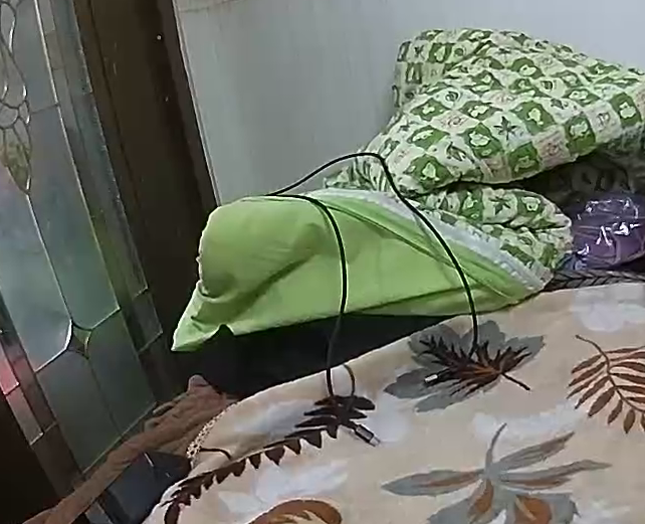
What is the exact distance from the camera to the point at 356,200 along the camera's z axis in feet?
2.119

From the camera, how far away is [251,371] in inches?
24.65

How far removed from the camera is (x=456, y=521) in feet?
1.392

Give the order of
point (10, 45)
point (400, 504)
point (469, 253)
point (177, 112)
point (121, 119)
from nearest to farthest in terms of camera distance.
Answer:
point (400, 504) < point (469, 253) < point (10, 45) < point (121, 119) < point (177, 112)

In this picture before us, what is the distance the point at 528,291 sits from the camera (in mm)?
668

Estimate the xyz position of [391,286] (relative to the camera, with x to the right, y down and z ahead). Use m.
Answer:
(0.071, 0.025, 0.633)

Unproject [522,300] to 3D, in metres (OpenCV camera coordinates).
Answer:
(0.226, 0.041, 0.673)

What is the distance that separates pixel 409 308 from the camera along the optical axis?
635 millimetres

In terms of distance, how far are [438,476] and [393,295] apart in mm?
208

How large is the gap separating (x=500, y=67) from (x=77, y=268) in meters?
0.718

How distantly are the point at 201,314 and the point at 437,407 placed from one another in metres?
0.295

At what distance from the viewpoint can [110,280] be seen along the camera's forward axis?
1025 millimetres

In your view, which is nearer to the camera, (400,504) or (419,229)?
(400,504)

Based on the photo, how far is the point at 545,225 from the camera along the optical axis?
689 mm

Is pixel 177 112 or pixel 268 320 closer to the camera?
pixel 268 320

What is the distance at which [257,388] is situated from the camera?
60.6cm

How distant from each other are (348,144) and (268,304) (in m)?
0.593
